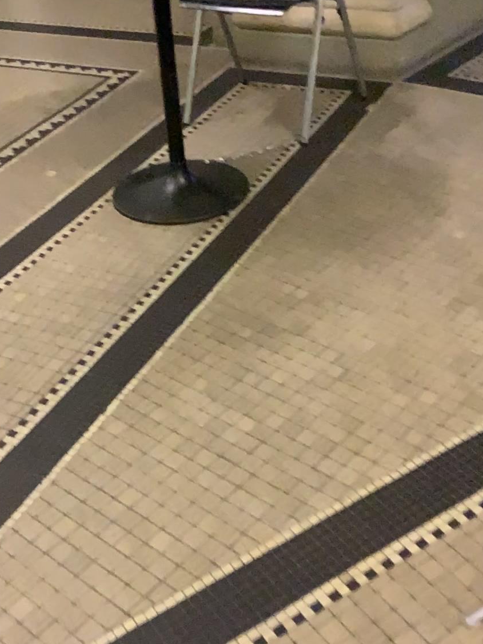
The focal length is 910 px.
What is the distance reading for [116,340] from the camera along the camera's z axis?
222cm

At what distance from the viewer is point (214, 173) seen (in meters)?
2.94

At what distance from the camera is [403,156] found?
9.84ft

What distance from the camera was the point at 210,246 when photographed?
258 cm

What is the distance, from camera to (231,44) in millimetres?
3874

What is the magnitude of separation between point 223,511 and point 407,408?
0.48m

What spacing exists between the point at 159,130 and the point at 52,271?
3.13 ft

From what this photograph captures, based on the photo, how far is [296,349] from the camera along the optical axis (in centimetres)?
215

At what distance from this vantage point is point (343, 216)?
2689 millimetres

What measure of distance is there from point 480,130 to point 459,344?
1246 millimetres

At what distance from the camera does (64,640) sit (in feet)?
4.90

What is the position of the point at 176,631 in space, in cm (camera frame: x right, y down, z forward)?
(-11, 52, 150)

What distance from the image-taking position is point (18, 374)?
2124 mm

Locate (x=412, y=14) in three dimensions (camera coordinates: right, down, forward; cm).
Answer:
(66, -119, 362)

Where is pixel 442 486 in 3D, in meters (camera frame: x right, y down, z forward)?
(0.39, 0.32, 1.76)

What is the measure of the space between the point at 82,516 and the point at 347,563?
52cm

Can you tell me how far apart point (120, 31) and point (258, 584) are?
3.35 m
